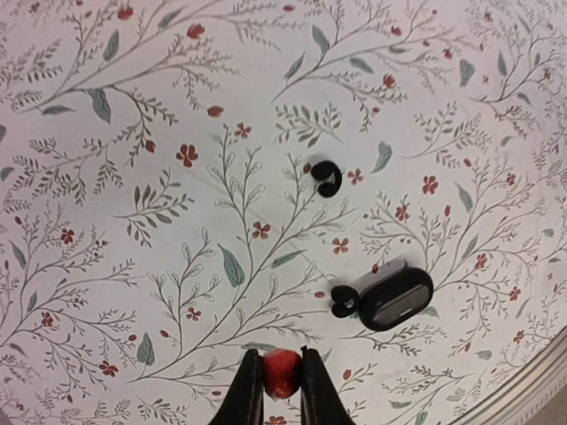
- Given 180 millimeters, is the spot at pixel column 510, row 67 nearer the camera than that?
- no
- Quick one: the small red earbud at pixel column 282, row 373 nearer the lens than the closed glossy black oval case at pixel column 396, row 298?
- yes
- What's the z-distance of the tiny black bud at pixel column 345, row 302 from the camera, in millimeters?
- Looks like 222 millimeters.
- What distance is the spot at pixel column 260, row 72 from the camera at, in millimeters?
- 219 millimeters from the camera.
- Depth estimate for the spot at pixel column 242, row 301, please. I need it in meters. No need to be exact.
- Depth: 0.23 meters.
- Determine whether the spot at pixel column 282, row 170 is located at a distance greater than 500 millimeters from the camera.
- no
